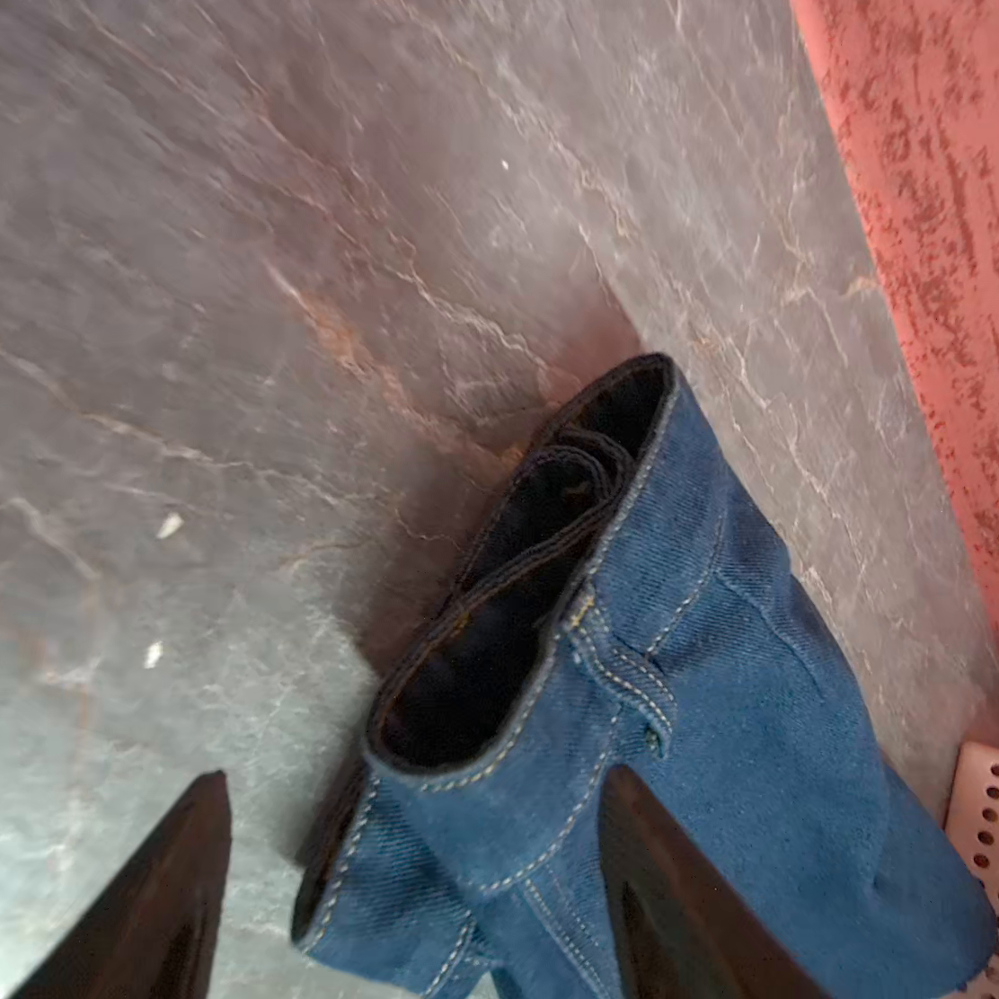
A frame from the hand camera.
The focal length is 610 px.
Estimate how far the denim at (627, 634) sits to the left or right of the gripper tips. Round it.
Right 0.06 metres
Tool tip moves 0.1 metres along its heading. Still short of the denim at (627, 634) afterwards? Yes or no?
No
